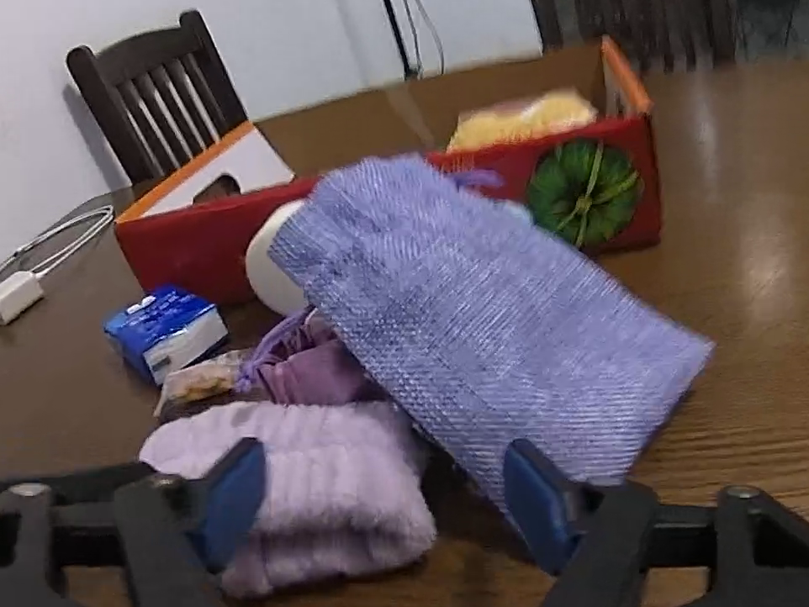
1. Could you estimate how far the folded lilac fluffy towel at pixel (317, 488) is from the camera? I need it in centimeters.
17.5
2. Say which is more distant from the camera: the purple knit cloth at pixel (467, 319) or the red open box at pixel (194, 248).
red open box
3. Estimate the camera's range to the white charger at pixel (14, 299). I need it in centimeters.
50.8
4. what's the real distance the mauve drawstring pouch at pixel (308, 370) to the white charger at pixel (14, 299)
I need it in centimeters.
42.9
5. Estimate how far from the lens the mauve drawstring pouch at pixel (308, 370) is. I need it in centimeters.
21.8
